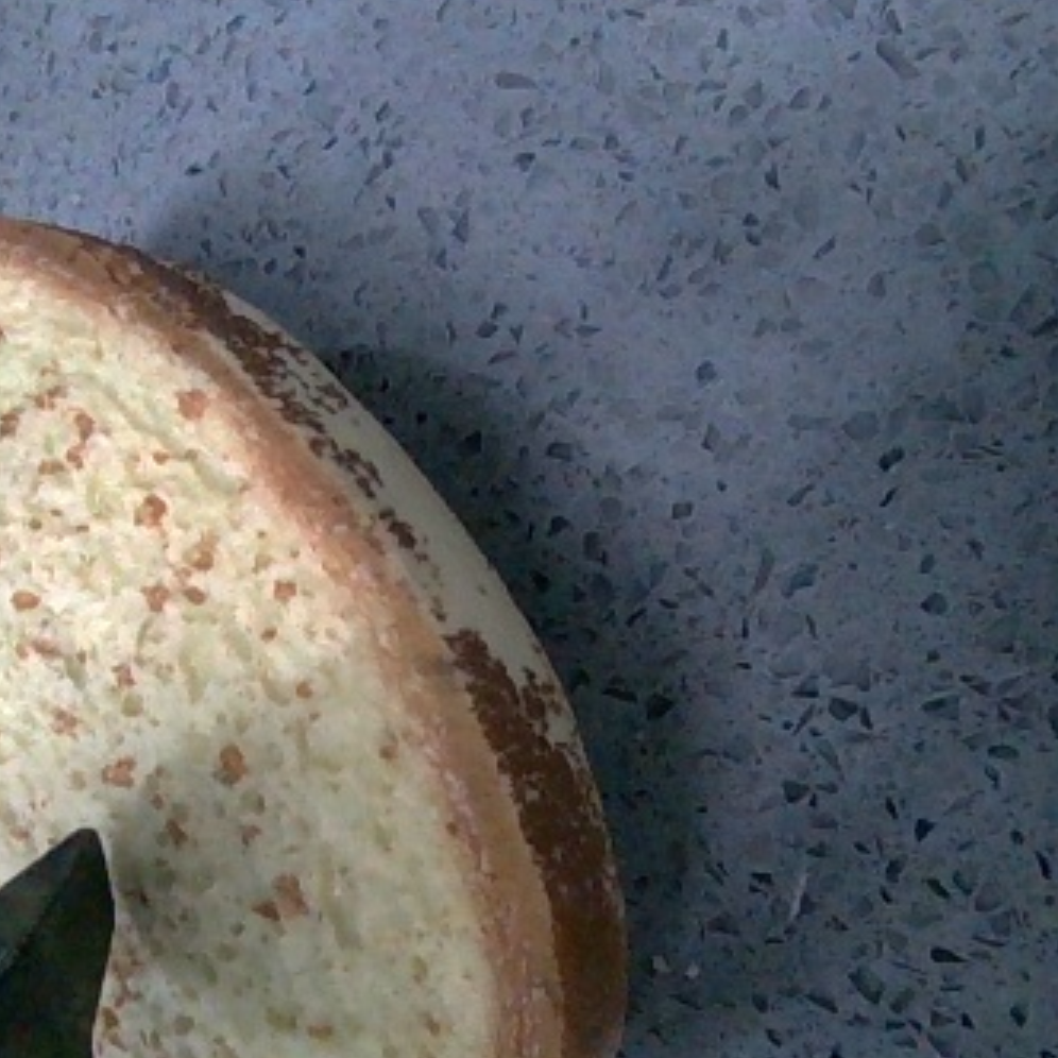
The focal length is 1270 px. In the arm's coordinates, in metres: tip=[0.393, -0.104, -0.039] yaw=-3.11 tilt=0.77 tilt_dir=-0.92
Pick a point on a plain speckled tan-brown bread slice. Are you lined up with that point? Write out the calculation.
Plain speckled tan-brown bread slice: at (87, 562)
Where the gripper would land if it went straight down: (601, 863)
Gap right in the picture ≈ -0.038 m
Gap up in the picture ≈ 0.023 m
Picture right, in the arm's axes = (cos(yaw), sin(yaw)) = (cos(-3.11), sin(-3.11)) = (-1.000, -0.032)
Picture up, in the arm's axes = (-sin(yaw), cos(yaw)) = (0.032, -1.000)
Move = gap right × picture right + gap up × picture up = -0.038 × (-1.000, -0.032) + 0.023 × (0.032, -1.000) = (0.039, -0.022) m
New position = tip + move = (0.393, -0.104) + (0.039, -0.022) = (0.432, -0.126) m
Distance to move = √(0.039² + (-0.022)²) = 0.045 m
Lined up (within 0.02 m)? 0.045 ≥ 0.02, so no
